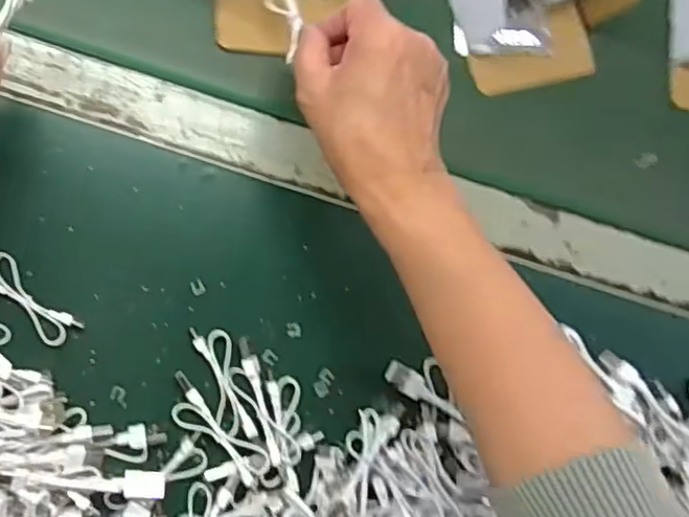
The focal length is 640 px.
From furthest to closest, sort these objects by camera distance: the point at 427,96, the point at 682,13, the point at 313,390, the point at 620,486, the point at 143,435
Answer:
the point at 682,13
the point at 313,390
the point at 143,435
the point at 427,96
the point at 620,486

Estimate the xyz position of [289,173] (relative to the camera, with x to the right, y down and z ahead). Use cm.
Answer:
(-3.8, -5.6, 42.3)

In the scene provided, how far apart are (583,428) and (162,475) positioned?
22.2cm

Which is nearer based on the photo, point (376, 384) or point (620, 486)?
point (620, 486)

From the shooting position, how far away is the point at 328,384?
0.42 meters

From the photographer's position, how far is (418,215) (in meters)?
0.32

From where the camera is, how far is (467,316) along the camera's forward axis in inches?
12.45

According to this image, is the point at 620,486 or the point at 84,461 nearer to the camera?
the point at 620,486

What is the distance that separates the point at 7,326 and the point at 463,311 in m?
0.26

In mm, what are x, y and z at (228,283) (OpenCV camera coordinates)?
(-75, 16, 404)

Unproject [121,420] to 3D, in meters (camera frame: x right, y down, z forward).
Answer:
(-0.135, 0.097, 0.380)

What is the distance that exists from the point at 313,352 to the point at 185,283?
93mm

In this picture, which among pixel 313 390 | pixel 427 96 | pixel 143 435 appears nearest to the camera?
pixel 427 96

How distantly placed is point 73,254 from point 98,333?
0.166ft

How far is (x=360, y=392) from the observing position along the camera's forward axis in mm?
430

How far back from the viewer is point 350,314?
435 mm

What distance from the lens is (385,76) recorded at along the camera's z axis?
324 mm

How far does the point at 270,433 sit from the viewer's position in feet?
1.30

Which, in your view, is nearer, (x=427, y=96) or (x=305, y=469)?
(x=427, y=96)

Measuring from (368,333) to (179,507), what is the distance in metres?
0.16

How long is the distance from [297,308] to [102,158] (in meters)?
0.16

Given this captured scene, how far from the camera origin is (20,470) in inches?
13.09

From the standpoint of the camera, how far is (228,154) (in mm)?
411
